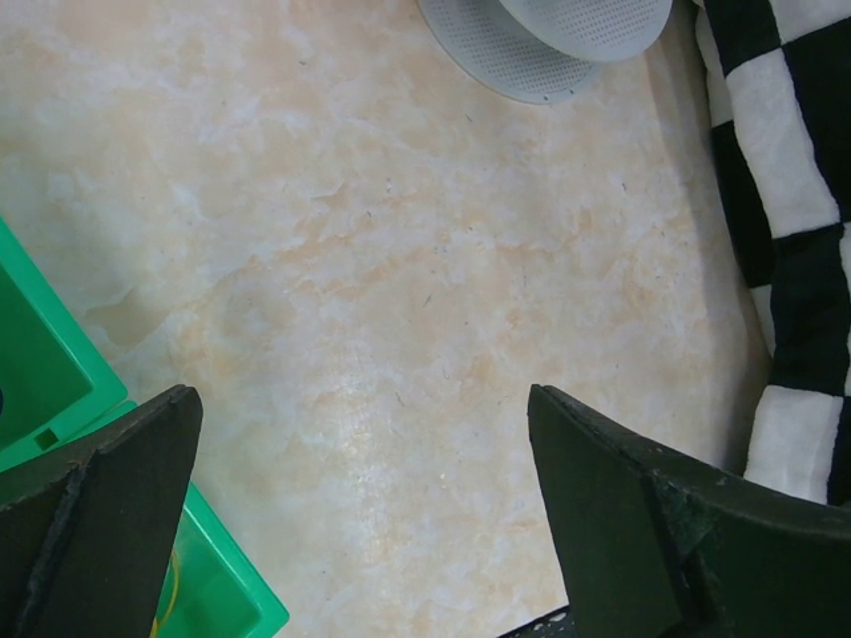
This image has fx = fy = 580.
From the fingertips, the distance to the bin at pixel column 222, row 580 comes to 0.17 metres.
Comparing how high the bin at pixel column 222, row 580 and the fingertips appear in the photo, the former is lower.
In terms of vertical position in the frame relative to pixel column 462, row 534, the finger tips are further up.
